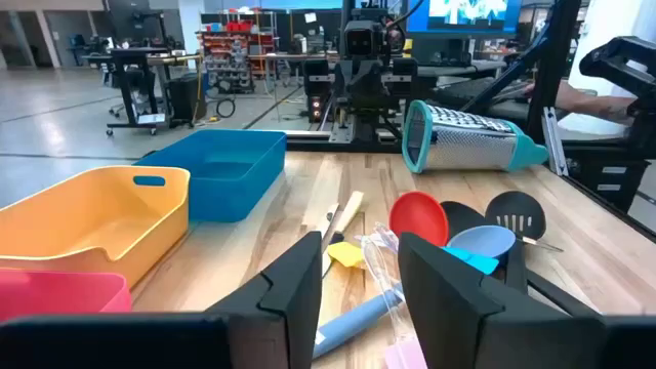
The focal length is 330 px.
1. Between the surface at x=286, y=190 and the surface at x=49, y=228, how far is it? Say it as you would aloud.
twenty-seven centimetres
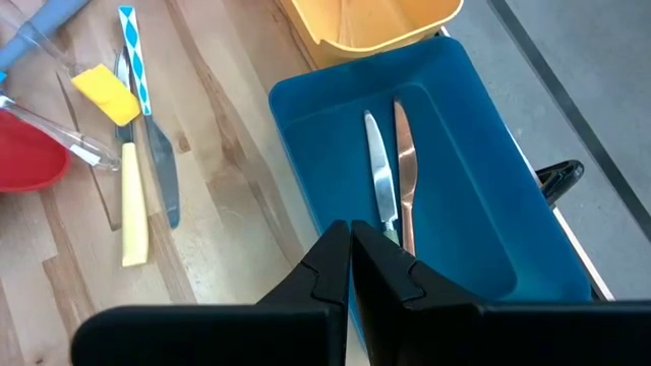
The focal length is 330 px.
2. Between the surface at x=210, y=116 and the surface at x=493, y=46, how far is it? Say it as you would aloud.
one hundred fifty-four centimetres
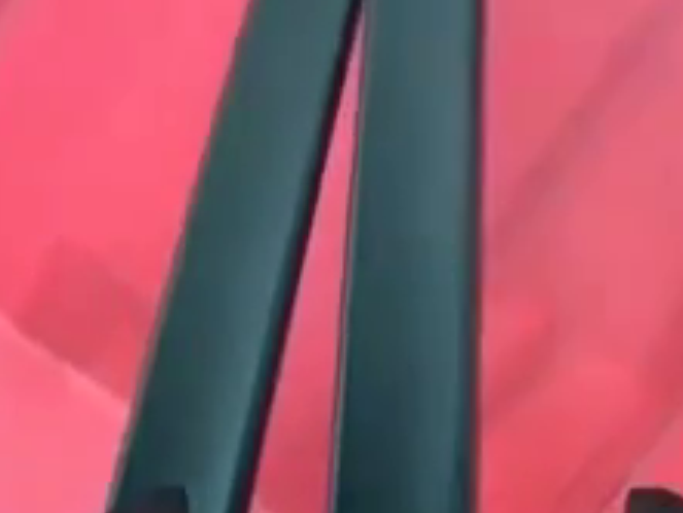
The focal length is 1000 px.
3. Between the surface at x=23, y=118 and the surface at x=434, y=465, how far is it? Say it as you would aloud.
fifteen centimetres
